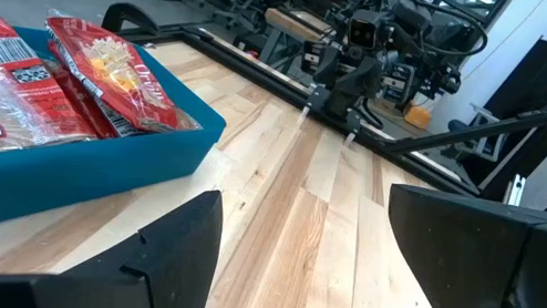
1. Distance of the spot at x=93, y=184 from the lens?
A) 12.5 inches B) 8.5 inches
A
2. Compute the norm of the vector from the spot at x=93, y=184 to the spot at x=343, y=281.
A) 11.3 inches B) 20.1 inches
A
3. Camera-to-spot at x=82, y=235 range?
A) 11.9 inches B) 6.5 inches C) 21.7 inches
A
